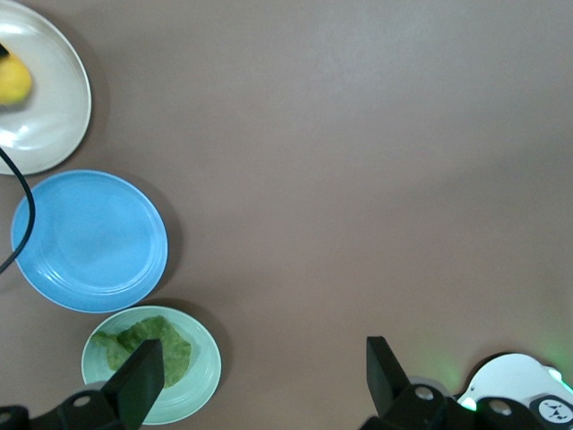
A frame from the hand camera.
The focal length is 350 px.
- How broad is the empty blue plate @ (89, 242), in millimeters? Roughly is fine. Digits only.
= 178
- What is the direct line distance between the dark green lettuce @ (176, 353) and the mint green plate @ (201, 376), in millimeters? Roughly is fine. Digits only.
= 57
